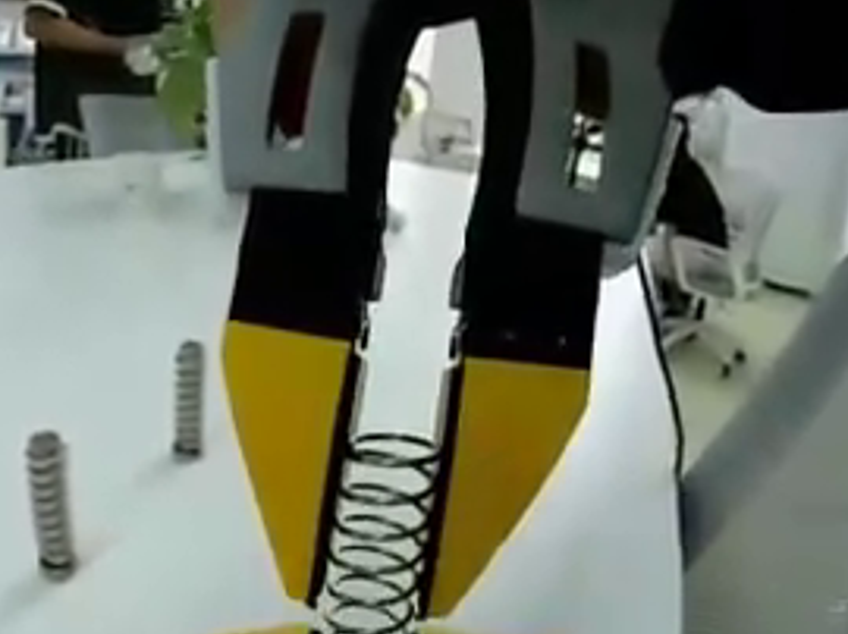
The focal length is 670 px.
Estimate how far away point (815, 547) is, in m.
0.227
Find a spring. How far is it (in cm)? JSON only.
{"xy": [375, 553], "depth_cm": 10.4}
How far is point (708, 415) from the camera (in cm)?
247.3
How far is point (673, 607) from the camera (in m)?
0.242
